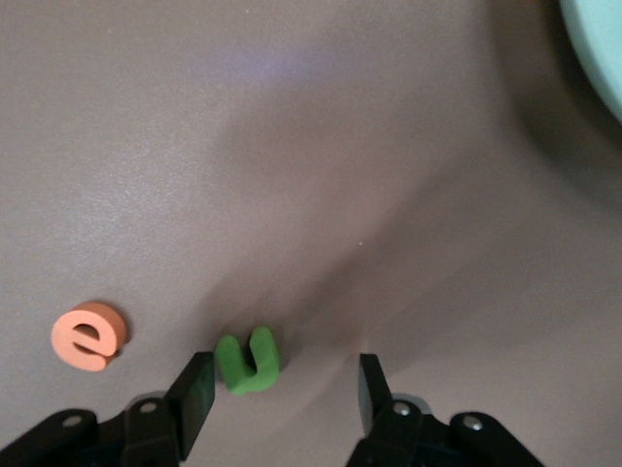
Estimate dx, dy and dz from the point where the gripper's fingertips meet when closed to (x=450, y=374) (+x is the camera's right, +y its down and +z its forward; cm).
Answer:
(7.1, 0.1, 0.0)

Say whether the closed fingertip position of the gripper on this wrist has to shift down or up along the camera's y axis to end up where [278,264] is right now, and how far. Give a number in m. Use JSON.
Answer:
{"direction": "up", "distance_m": 0.048}

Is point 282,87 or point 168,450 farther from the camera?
point 282,87

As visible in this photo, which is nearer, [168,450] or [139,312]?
[168,450]

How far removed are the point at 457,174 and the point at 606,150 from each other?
0.191 ft

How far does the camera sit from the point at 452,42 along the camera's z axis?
0.135 metres

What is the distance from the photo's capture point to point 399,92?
5.46 inches

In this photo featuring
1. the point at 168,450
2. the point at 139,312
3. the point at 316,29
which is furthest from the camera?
the point at 139,312

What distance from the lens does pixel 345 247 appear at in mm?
151

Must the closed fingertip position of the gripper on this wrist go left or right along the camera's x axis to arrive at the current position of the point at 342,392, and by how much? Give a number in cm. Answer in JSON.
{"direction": "right", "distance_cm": 2.4}

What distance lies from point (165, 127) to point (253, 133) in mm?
32

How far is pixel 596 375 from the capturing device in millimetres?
166

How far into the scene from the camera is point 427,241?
0.495ft

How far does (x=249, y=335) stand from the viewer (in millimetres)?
158

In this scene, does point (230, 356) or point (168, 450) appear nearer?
point (168, 450)

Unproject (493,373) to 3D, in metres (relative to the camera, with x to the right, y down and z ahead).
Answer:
(0.079, 0.061, 0.164)

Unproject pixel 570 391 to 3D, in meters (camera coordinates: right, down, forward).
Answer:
(0.116, 0.070, 0.167)

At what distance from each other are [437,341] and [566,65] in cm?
11.7

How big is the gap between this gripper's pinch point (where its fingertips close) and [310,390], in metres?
0.013

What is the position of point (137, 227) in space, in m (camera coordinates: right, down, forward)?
(-0.069, -0.003, 0.147)

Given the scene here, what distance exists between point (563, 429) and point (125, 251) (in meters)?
0.208

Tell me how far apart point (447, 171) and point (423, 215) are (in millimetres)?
19

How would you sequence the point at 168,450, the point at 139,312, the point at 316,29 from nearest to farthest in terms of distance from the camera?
1. the point at 168,450
2. the point at 316,29
3. the point at 139,312

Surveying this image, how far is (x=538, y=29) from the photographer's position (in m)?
0.134

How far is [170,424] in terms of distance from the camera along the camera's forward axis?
4.22 inches

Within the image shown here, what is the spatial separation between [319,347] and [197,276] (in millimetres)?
59

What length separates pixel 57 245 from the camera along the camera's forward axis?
14.7 cm
